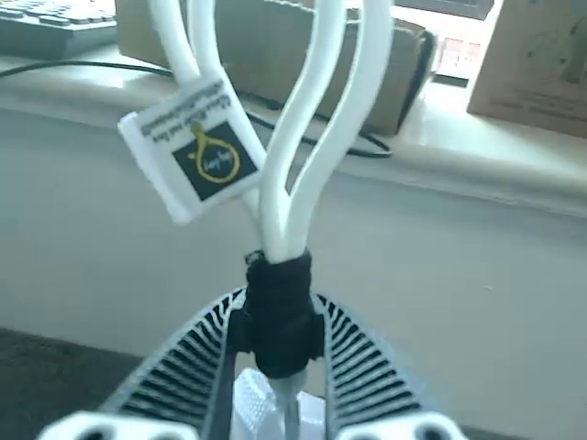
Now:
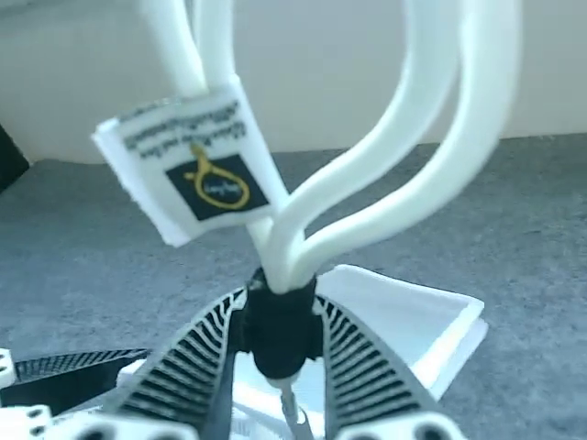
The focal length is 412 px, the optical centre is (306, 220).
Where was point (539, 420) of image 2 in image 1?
out of view
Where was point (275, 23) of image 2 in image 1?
[107, 207]
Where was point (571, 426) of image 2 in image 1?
out of view
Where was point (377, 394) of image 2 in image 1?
on the gripper
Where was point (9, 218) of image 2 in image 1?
out of view
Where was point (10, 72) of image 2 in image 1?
out of view
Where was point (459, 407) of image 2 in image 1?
out of view
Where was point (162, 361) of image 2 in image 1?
on the gripper
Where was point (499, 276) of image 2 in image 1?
out of view
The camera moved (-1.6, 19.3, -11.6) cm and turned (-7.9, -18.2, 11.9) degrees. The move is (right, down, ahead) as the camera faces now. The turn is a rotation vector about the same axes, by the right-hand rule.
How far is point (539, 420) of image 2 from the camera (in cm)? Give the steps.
Match in image 1: out of view, so can't triangulate
Depth ~ 25.1 cm
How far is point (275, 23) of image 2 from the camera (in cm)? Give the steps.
Match in image 1: (107, 207)
Lens distortion: small
Without the rotation = (107, 207) rotated by (7.9, 18.2, -11.9) degrees = (245, 179)
Shift in y = 179 - 23 = 156 px
Pixels from centre = 179 - 220 = -41 px
Depth = (focal length * move down - pixels from centre * move ahead) / shift = (412 * 19.3 - (-41) * (-11.6)) / 156 = (7951.6 - 475.6) / 156 = 7476 / 156 = 47.9 cm
